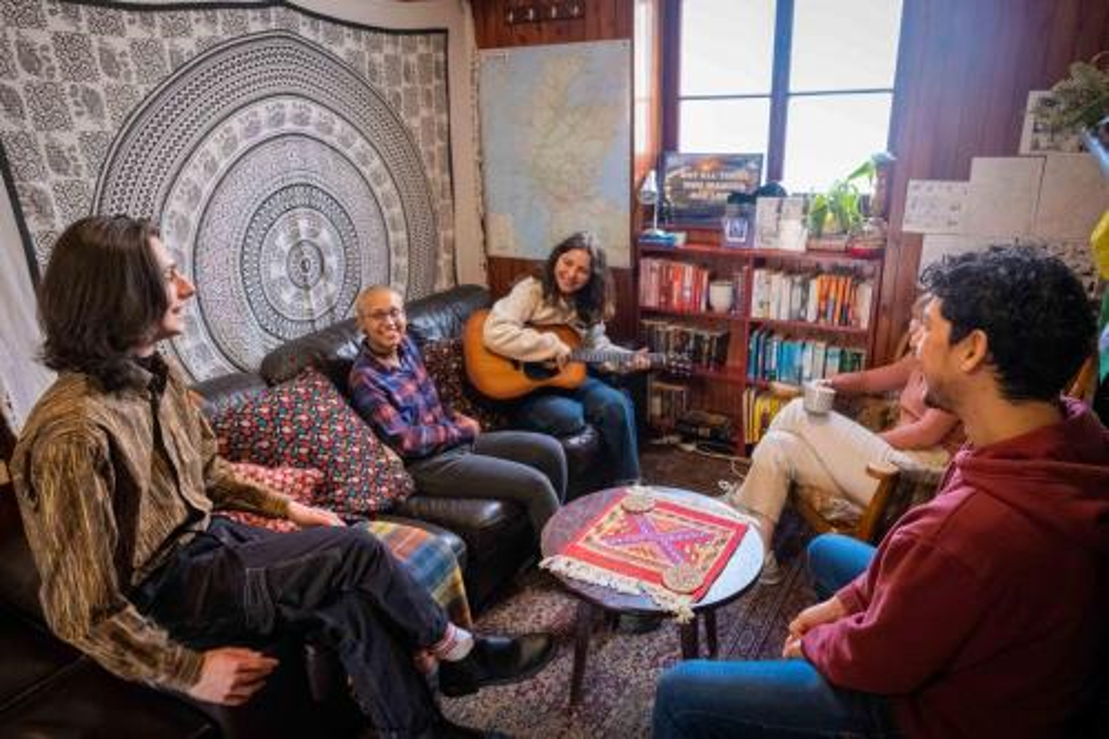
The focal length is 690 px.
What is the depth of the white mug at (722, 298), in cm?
323.4
